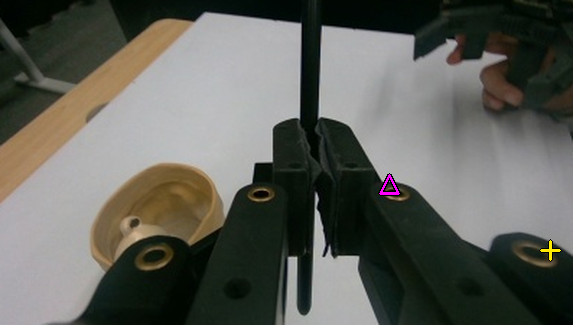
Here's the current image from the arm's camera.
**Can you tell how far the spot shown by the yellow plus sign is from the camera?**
about 6.1 centimeters

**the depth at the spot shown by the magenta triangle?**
about 8.0 centimeters

